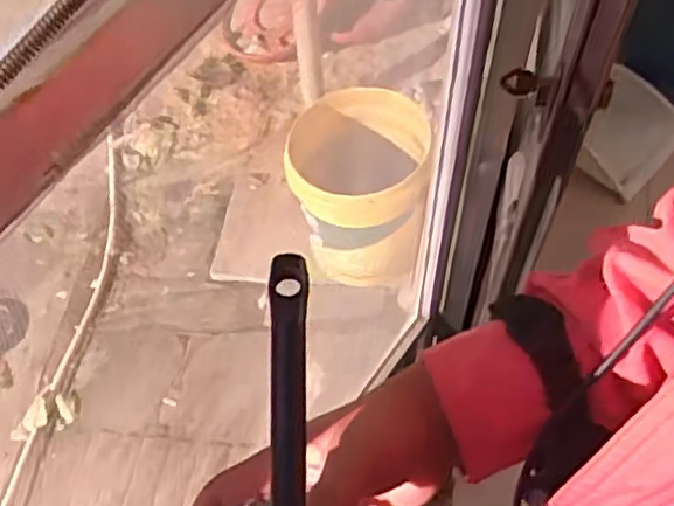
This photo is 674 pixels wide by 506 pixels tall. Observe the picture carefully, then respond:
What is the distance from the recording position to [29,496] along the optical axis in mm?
1680

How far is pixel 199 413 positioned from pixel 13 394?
21.71 inches

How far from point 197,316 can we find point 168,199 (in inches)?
16.28

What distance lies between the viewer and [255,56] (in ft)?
7.08

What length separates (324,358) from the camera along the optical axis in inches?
63.88

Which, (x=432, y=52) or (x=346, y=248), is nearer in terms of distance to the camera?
(x=346, y=248)

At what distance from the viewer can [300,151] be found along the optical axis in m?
1.67

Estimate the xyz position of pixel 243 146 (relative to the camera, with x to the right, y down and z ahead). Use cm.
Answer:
(-25.8, -28.6, 211.3)

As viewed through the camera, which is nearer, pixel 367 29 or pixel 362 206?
pixel 362 206

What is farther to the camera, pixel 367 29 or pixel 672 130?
pixel 367 29

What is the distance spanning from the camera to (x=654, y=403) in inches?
10.32

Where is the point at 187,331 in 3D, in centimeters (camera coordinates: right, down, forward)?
(-36.3, 18.8, 182.5)

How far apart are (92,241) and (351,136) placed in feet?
2.70

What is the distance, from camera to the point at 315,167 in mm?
1709

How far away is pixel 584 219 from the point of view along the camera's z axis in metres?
1.58

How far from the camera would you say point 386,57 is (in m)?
2.21

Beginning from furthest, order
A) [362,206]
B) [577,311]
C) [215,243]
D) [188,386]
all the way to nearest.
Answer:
[215,243] > [188,386] > [362,206] > [577,311]

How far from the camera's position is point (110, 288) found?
1.96 meters

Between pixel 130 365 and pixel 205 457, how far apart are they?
1.049 ft

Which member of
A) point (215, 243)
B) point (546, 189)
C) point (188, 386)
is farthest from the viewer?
point (215, 243)

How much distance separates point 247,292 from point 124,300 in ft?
1.08

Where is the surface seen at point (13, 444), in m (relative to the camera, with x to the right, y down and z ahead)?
(-0.819, 0.481, 1.845)

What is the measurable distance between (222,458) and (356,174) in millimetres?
688
